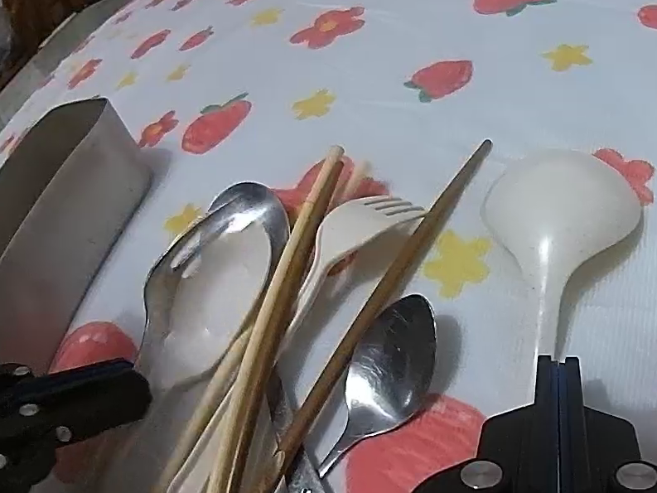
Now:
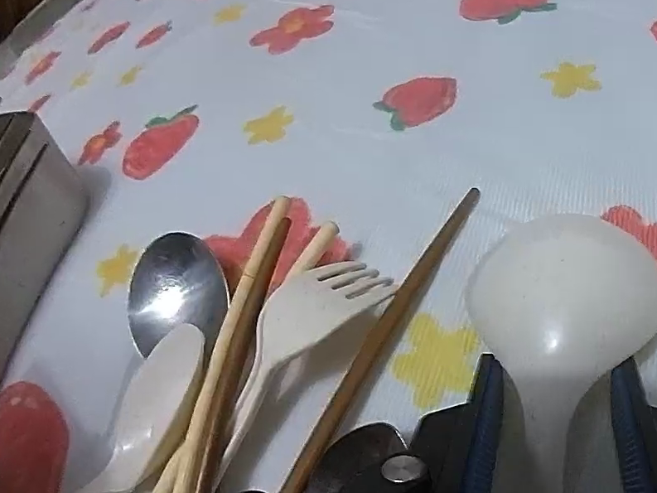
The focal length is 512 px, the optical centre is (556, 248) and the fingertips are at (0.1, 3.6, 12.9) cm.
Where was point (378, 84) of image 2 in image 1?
[406, 68]
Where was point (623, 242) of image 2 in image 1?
[606, 172]
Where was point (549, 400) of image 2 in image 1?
[545, 276]
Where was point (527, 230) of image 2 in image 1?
[526, 163]
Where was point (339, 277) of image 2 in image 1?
[380, 203]
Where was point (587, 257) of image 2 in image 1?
[574, 180]
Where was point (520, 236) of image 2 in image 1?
[521, 167]
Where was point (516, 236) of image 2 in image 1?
[518, 167]
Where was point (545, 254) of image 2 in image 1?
[540, 178]
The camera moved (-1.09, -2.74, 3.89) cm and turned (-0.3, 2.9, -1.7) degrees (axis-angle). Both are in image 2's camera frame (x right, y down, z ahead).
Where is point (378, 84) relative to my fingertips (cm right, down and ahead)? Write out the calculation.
Same point in image 1: (406, 68)
Lens distortion: too large to triangulate
Depth ~ 21.4 cm
Right of the camera ~ -8.1 cm
Down from the camera ~ -7.5 cm
Offset = (right, down, depth) - fingertips = (-8.1, -7.5, 21.4) - (0.1, 3.6, 12.9) = (-8.2, -11.1, 8.5) cm
Would closing now pinch that exact spot? no
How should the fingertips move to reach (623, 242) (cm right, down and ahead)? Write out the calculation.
Same point in image 1: (606, 172)
Lens distortion: small
With the camera's turn undone = (606, 172) rotated by (0.3, -2.9, 1.7) degrees = (582, 171)
Parallax in y = 171 - 242 = -71 px
Pixels from centre = 171 - 248 = -77 px
Depth = (focal length * move down - pixels from centre * move ahead) / parallax = (512 * (-2.74) - (-77) * 3.89) / (-71) = (-1402.88 - (-299.53)) / (-71) = -1103.35 / (-71) = 15.5 cm
Right of the camera = (x - centre x) * depth / focal length = (623 - 556) * 15.5 / 512 = 2.0 cm
Down from the camera = (y - centre y) * depth / focal length = (242 - 248) * 15.5 / 512 = -0.2 cm
Offset = (right, down, depth) - fingertips = (2.0, -0.2, 15.5) - (0.1, 3.6, 12.9) = (1.9, -3.8, 2.6) cm
Would closing now pinch that exact spot? no
